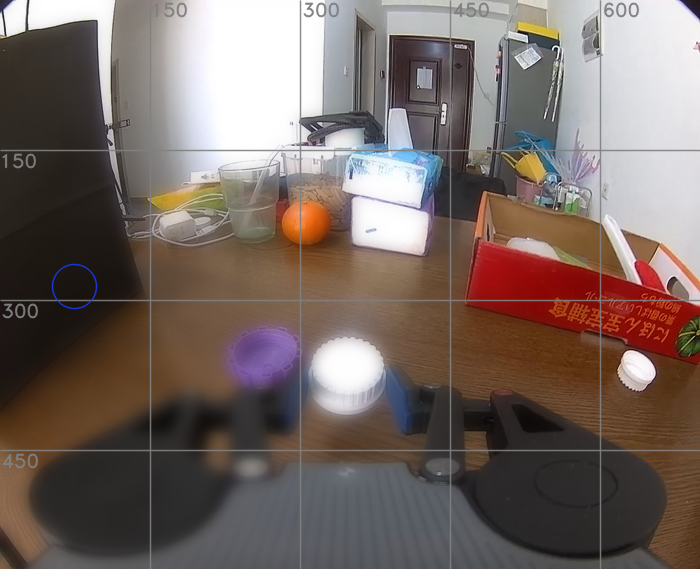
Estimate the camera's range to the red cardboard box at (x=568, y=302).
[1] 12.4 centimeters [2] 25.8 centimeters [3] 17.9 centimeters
[2] 25.8 centimeters
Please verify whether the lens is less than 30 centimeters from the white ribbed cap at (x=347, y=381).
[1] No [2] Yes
[2] Yes
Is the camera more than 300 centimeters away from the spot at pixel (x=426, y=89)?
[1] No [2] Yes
[2] Yes
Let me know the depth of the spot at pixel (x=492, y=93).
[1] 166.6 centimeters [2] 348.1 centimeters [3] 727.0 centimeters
[2] 348.1 centimeters
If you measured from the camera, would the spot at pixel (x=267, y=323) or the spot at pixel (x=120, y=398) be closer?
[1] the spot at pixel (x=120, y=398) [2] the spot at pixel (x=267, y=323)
[1] the spot at pixel (x=120, y=398)
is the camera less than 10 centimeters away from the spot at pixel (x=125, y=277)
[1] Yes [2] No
[2] No
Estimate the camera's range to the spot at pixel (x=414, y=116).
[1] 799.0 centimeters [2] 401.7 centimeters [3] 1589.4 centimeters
[2] 401.7 centimeters
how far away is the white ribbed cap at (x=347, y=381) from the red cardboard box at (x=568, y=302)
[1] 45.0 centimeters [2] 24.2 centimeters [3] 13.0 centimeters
[2] 24.2 centimeters
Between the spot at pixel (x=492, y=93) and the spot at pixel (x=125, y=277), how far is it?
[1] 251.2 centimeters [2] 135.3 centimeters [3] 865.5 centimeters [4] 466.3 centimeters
[4] 466.3 centimeters
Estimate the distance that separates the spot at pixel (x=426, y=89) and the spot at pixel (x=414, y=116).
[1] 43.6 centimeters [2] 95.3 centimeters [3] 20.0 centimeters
[1] 43.6 centimeters
